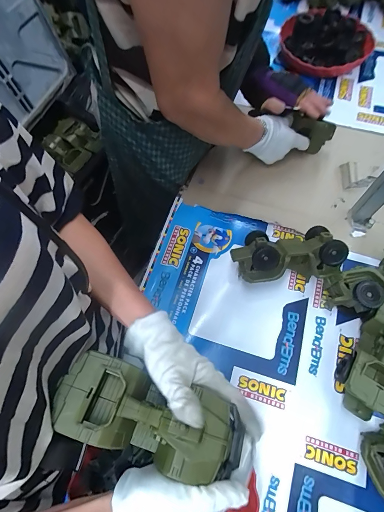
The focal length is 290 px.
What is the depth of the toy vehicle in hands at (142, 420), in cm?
29.8
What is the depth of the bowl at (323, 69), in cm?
79.6
